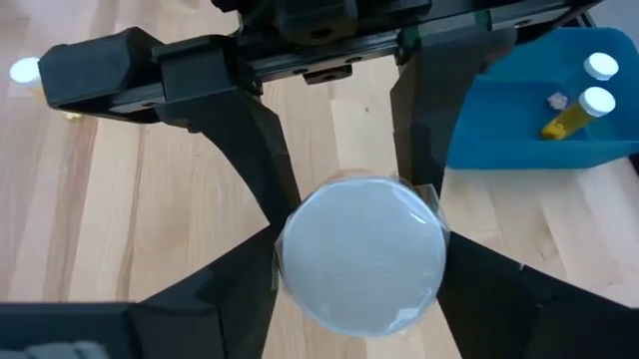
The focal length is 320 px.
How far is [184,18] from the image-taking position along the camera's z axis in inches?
14.77

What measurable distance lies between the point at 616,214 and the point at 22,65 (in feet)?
1.793

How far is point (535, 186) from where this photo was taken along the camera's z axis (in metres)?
0.313

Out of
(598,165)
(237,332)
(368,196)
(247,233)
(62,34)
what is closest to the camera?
(237,332)

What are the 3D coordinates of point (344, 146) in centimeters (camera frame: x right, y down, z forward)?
(2.4, -3.5, 32.1)

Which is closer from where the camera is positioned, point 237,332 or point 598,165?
point 237,332

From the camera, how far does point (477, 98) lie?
35.1 centimetres

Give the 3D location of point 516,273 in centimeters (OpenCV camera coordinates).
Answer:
(4.2, 2.0, 6.9)

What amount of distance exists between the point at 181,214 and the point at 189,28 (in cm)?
22.4

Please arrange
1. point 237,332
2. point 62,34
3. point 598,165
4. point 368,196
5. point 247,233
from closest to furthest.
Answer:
point 237,332 < point 368,196 < point 247,233 < point 598,165 < point 62,34

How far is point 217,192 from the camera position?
0.972ft

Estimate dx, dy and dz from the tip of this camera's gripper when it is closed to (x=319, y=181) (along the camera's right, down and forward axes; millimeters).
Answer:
(-12, -18, 196)

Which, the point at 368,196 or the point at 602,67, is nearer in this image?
the point at 368,196

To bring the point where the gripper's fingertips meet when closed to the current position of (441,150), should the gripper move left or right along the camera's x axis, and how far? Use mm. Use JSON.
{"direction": "right", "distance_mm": 30}

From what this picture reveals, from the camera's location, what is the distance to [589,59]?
0.293 meters

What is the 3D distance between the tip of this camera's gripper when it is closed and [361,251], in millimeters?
21

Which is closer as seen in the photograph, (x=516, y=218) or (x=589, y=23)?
(x=516, y=218)

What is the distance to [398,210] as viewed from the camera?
0.087 metres

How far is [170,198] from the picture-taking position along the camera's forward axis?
0.292m

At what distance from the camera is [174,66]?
0.099 m

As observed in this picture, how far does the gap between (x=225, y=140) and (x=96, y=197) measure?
0.825ft

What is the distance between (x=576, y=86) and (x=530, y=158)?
134 mm

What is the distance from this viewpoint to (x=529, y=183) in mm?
314

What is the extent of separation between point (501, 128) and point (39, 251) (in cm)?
44.8

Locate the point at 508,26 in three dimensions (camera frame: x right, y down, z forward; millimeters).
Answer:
(58, -48, 99)

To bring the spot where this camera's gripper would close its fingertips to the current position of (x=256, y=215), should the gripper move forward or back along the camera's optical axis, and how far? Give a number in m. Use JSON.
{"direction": "forward", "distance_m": 0.181}

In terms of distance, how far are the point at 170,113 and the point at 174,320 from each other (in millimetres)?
73
